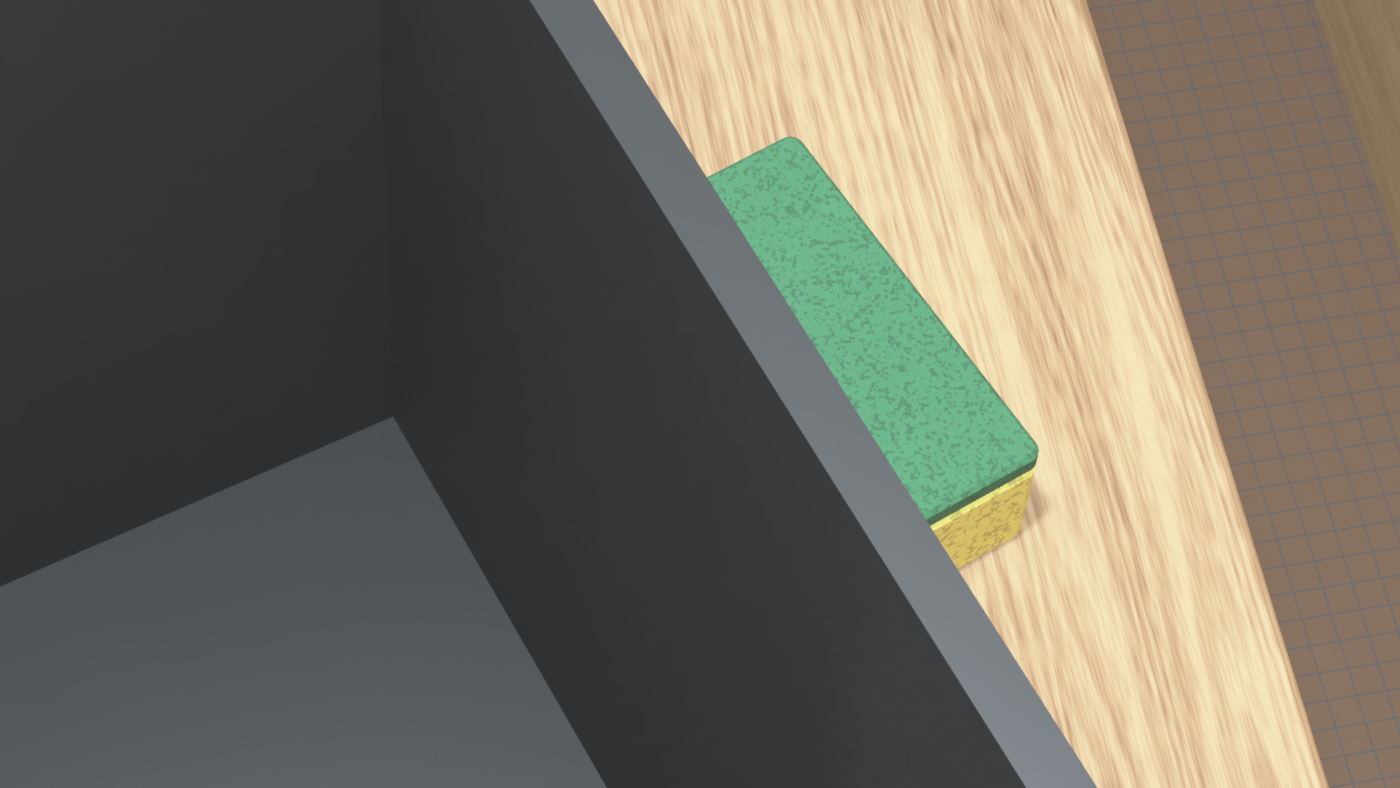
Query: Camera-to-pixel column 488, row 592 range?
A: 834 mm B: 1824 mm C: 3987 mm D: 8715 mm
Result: A
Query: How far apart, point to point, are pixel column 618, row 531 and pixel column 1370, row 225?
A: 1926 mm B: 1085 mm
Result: B
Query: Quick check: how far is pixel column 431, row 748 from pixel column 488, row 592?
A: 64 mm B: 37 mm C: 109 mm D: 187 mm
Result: B
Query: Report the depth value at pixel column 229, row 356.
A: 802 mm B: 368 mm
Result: A
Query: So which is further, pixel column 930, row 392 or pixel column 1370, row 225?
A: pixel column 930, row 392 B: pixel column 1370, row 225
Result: B
